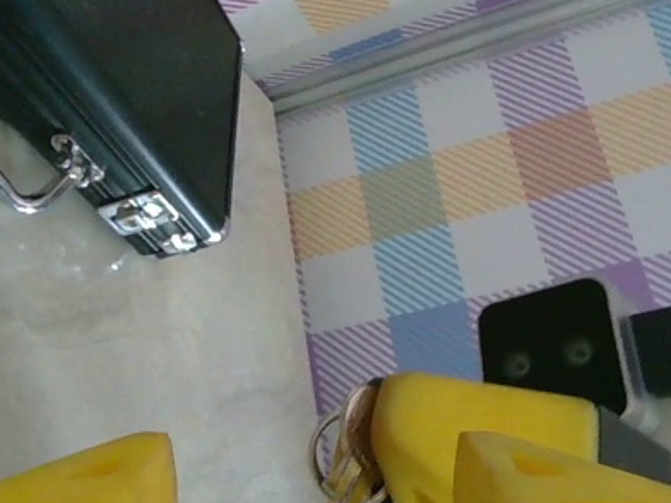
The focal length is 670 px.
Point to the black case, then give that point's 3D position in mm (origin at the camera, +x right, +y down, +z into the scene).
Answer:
(98, 28), at (-116, -109, 317)

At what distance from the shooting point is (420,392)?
0.111 m

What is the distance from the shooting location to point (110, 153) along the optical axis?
338mm

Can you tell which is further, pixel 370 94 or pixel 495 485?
pixel 370 94

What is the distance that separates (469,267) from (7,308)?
1.698 feet

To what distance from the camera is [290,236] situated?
728 mm

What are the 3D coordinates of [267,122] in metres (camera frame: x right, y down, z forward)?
(-0.077, -0.146, 0.752)

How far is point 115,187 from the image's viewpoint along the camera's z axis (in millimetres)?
359

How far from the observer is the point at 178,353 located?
1.466ft

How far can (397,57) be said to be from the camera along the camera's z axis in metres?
0.789

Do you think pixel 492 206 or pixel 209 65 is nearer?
pixel 209 65

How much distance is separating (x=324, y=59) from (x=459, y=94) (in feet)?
0.542

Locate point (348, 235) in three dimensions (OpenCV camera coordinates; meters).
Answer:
(0.014, -0.019, 0.785)

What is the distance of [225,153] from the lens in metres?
0.434

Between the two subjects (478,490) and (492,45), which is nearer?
(478,490)

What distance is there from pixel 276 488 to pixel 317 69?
19.24 inches

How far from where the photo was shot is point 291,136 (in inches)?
33.09

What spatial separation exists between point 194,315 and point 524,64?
501mm
